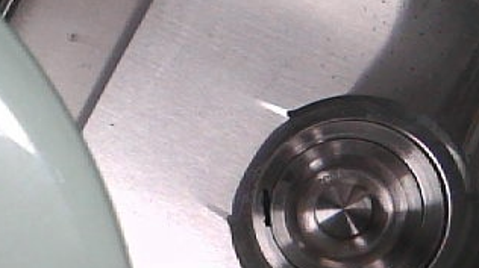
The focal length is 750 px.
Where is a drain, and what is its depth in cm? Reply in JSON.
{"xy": [350, 197], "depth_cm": 45.0}
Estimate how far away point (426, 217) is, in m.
0.44
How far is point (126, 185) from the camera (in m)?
0.50
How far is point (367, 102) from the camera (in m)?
0.45
